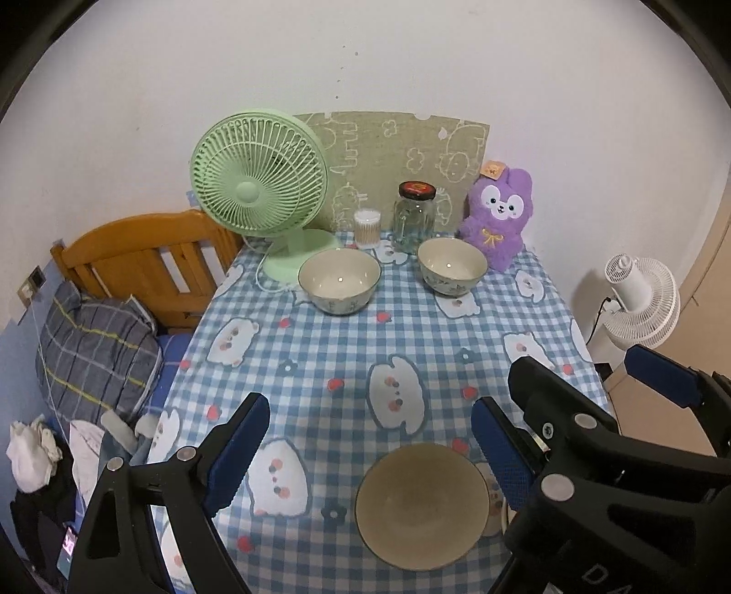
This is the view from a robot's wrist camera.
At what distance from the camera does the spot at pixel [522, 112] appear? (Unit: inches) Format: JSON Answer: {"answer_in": 15.3}
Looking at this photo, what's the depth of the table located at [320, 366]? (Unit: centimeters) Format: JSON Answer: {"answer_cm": 39.3}
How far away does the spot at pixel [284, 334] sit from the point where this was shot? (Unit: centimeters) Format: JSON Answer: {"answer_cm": 43.1}
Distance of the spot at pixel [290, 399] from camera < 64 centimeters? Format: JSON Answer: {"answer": true}
